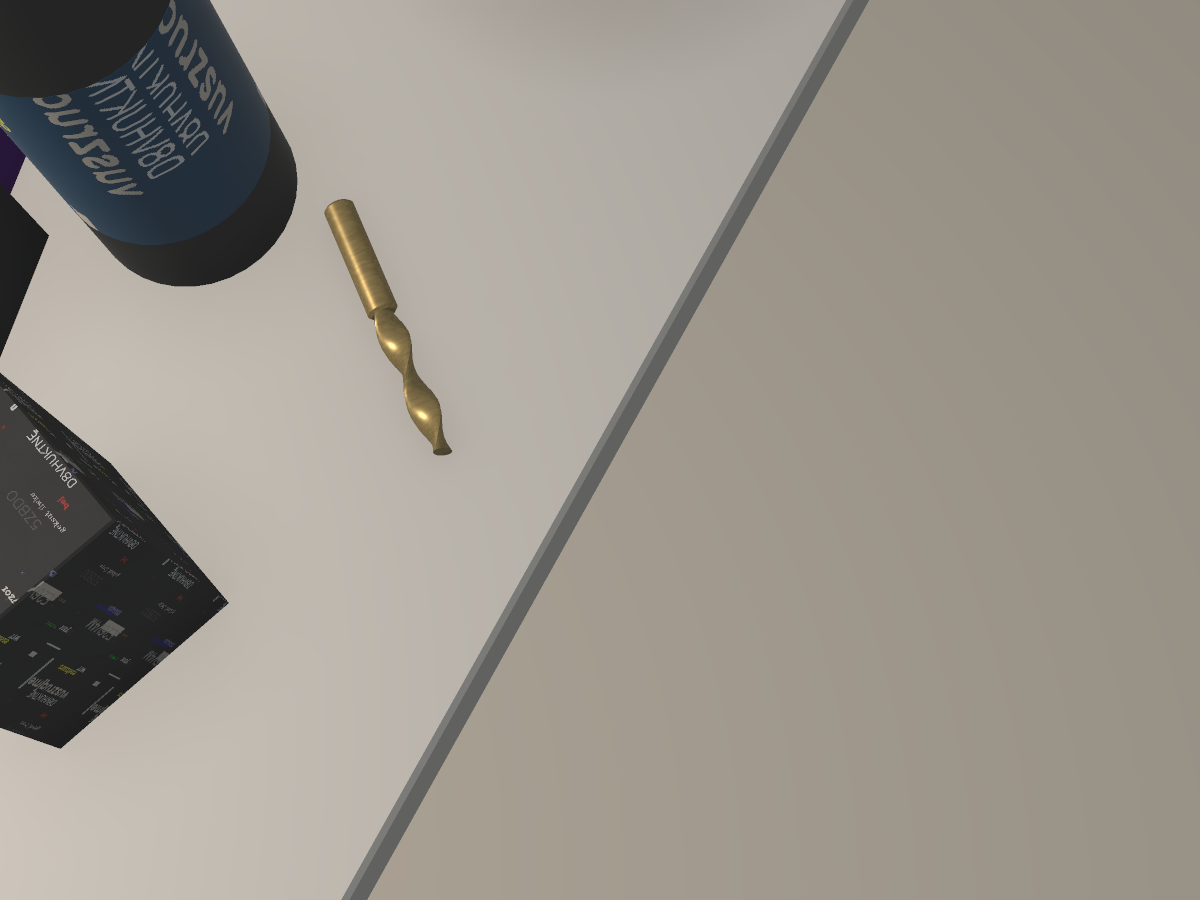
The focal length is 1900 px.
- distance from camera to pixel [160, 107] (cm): 56.6
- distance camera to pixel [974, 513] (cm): 131.3
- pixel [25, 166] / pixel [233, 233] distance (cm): 10.1
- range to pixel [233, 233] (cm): 65.4
